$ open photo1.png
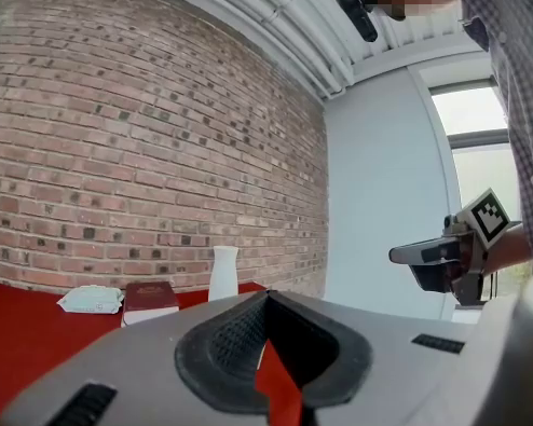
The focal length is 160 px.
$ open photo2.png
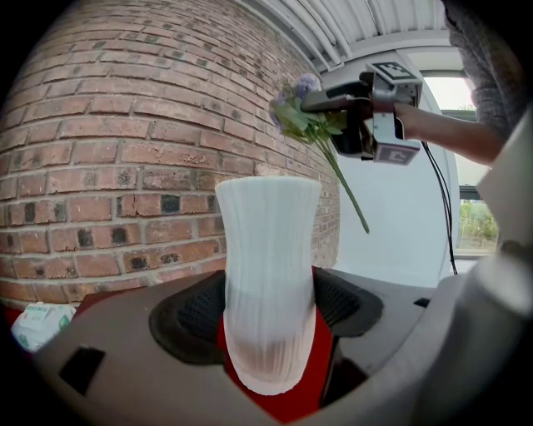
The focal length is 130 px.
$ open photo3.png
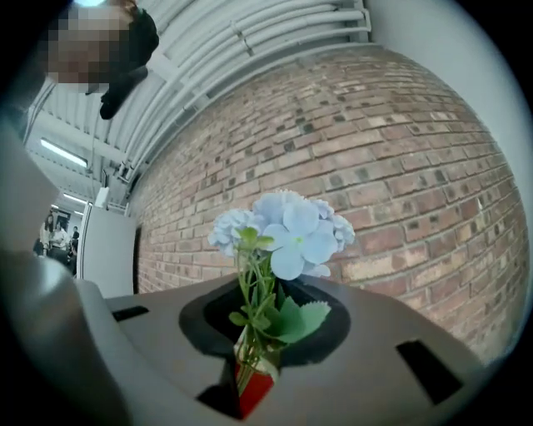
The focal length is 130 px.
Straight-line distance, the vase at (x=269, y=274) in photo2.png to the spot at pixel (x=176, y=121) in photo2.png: 1.2 ft.
